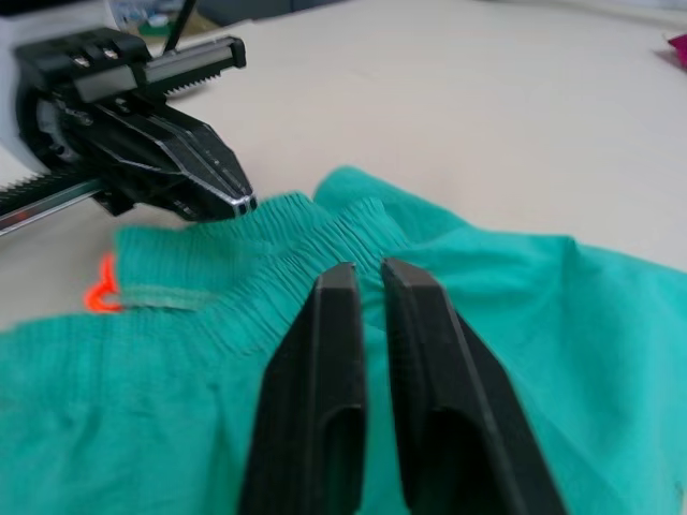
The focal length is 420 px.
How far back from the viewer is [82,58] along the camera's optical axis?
14.7 centimetres

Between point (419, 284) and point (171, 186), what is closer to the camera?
point (419, 284)

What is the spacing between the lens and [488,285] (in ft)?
0.534

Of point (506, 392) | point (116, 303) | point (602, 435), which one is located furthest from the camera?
point (116, 303)

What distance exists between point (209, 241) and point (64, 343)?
6.6 cm

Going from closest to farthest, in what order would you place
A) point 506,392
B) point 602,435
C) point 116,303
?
point 506,392 → point 602,435 → point 116,303

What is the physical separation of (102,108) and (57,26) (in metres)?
0.049

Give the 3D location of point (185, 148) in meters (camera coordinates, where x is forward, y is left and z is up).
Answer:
(0.136, 0.051, 0.034)

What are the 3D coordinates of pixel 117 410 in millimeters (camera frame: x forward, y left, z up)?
(134, 72, -50)

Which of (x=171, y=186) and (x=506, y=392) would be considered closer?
(x=506, y=392)

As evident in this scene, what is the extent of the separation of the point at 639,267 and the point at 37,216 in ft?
0.801

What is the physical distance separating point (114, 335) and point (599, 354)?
171 millimetres

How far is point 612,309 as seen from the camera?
5.80 inches

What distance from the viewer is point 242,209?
12.7 cm

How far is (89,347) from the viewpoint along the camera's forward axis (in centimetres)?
15.1

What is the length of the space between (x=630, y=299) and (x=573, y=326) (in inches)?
0.84

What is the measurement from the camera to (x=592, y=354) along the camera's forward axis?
5.55 inches

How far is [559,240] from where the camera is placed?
18.1 centimetres

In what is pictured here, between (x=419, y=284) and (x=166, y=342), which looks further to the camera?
(x=166, y=342)

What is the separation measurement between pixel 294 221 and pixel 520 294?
9.8 centimetres

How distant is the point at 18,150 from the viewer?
182mm

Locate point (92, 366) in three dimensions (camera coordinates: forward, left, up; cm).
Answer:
(14.4, 8.7, -3.9)

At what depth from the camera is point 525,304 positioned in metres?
0.162
